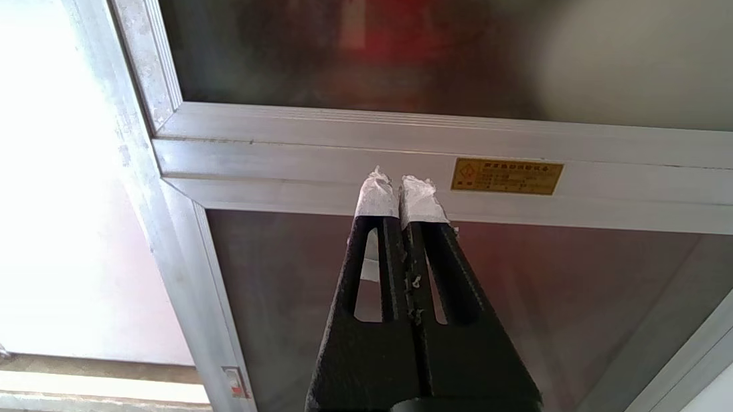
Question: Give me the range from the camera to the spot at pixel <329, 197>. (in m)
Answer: Approximately 0.394 m

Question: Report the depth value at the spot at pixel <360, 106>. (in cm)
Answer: Approximately 34.8 cm

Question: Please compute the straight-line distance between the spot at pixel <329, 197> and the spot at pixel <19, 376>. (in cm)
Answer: Approximately 111.7 cm

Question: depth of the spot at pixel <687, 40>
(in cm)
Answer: Approximately 31.9 cm

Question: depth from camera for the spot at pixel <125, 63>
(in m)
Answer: Approximately 0.321 m

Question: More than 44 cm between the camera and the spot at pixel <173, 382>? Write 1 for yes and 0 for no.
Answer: 1

